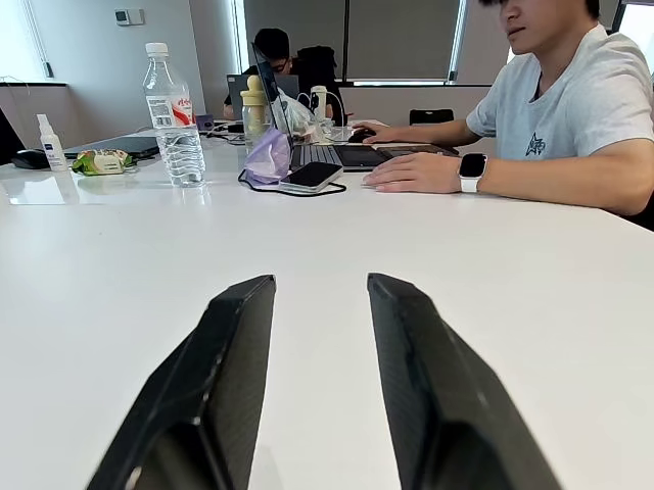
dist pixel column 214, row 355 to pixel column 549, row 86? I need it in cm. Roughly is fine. 90 cm.
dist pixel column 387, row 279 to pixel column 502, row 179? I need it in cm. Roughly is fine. 53 cm.
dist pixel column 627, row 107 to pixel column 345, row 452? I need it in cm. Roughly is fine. 67 cm.
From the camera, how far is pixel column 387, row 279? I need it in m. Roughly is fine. 0.09 m.
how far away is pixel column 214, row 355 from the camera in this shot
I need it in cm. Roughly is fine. 6 cm.
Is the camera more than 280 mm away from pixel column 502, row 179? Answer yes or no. Yes.
